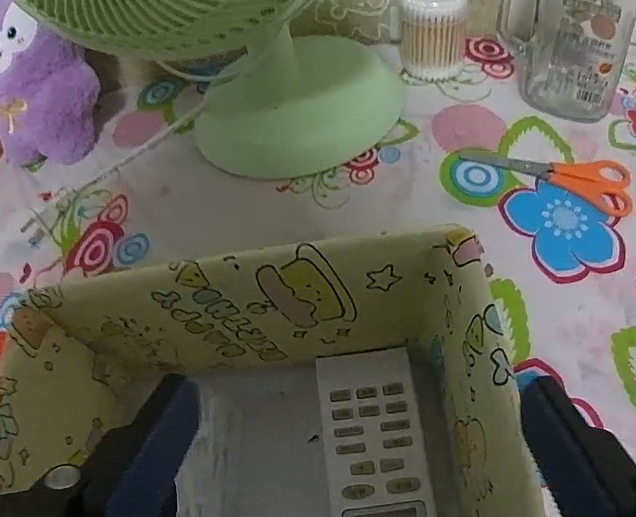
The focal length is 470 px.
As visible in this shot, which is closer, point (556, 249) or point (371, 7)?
point (556, 249)

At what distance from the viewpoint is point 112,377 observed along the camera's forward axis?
0.227 metres

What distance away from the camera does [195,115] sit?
38.3 centimetres

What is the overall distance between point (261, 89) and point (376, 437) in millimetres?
266

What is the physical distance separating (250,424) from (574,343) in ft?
0.584

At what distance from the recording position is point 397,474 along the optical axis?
7.19 inches

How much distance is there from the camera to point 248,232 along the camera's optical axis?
0.310m

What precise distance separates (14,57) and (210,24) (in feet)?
0.806

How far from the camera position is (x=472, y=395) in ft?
0.484

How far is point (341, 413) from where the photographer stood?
200 millimetres

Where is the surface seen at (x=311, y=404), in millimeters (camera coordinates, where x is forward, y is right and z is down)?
(225, -4, 72)

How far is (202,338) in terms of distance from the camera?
204 millimetres

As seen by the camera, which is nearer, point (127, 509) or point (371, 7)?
point (127, 509)

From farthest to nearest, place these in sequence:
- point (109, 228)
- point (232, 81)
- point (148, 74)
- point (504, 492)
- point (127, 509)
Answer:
point (148, 74)
point (232, 81)
point (109, 228)
point (504, 492)
point (127, 509)

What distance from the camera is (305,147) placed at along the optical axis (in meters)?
0.329

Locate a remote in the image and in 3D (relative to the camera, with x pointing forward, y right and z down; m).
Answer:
(381,465), at (0.185, 0.026, 0.089)

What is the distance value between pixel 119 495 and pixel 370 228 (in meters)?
0.239

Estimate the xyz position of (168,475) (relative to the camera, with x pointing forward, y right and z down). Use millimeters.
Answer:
(95, -35, 49)
